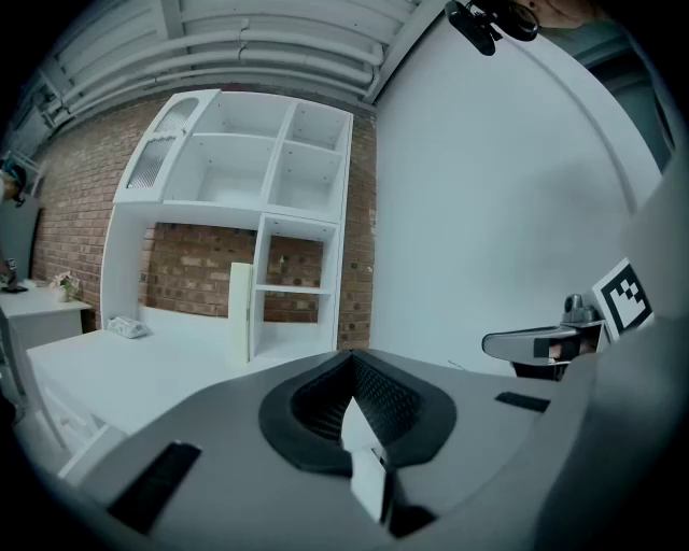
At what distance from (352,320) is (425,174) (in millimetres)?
830

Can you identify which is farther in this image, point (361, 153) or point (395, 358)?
point (361, 153)

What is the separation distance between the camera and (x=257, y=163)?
61.1cm

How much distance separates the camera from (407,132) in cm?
73.4

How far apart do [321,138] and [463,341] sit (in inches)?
46.20

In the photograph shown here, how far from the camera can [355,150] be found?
959mm

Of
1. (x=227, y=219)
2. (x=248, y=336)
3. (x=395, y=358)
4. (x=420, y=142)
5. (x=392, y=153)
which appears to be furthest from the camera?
(x=392, y=153)

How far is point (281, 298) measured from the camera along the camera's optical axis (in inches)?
30.27

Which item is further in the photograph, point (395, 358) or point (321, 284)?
point (321, 284)

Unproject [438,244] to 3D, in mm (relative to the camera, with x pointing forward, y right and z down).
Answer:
(577, 362, -112)

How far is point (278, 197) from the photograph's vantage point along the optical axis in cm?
70.5

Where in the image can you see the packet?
(127, 327)

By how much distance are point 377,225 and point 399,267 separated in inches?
13.57

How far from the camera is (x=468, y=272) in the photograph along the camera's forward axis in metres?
0.458

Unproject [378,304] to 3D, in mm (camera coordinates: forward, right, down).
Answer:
(890, 185, 171)

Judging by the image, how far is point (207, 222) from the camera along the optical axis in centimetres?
56.3

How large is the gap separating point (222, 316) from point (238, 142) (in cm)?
78.1

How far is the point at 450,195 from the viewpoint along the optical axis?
52.6 centimetres
